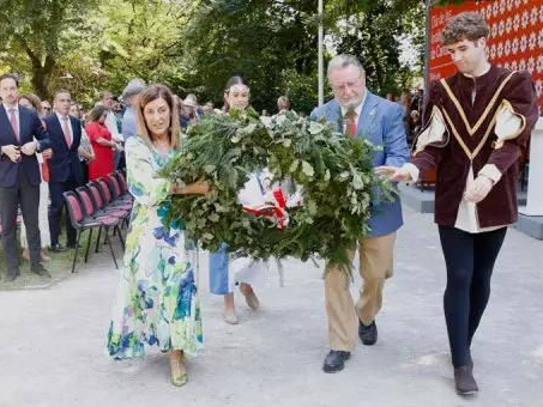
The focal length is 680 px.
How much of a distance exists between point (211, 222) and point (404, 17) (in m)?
20.7

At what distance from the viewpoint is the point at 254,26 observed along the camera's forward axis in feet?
72.9

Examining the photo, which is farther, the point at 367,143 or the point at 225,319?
the point at 225,319

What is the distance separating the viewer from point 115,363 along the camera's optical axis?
4.20 m

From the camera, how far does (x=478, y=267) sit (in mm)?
3767

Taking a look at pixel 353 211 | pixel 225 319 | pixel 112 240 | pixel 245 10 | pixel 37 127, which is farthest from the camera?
pixel 245 10

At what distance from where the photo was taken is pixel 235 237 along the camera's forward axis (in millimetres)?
3559

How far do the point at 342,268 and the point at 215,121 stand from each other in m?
1.02

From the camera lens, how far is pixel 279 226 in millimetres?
3497

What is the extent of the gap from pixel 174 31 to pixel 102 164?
18671mm

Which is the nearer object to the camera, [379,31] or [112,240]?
[112,240]

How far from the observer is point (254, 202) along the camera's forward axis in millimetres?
3476

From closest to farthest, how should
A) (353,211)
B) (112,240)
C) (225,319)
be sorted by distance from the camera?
(353,211), (225,319), (112,240)

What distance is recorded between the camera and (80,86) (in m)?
27.6

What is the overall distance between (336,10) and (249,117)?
7.46 metres

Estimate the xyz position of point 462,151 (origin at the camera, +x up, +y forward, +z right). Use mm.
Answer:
(274, 3569, 1002)

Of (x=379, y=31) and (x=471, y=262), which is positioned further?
(x=379, y=31)

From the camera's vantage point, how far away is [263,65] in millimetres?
22280

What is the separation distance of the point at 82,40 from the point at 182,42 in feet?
11.4

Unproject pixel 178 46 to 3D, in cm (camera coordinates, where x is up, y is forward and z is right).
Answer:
(618, 2648, -366)

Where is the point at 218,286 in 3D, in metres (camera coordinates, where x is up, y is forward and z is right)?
(-0.61, 4.97, -0.39)

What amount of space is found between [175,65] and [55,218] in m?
19.5

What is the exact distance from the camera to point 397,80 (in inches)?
934
